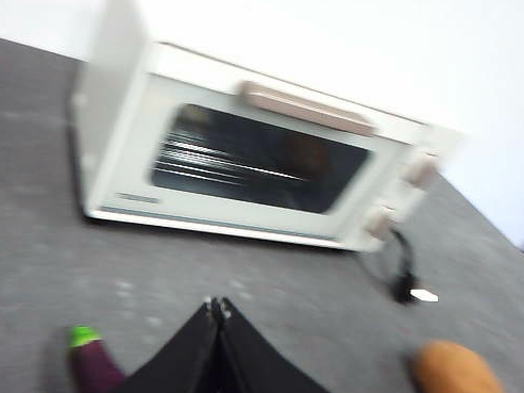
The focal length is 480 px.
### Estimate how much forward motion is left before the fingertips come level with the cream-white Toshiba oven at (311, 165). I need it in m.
0.365 m ahead.

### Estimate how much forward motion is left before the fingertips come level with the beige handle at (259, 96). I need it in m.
0.277 m ahead.

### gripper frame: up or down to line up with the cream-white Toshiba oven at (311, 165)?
It's down in the gripper's frame.

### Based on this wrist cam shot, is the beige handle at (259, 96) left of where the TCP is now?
no

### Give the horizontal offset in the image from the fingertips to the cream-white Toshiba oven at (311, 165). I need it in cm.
Roughly 9.4 cm to the right.

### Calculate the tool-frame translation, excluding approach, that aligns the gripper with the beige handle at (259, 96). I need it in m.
It's 0.032 m to the right and 0.028 m up.

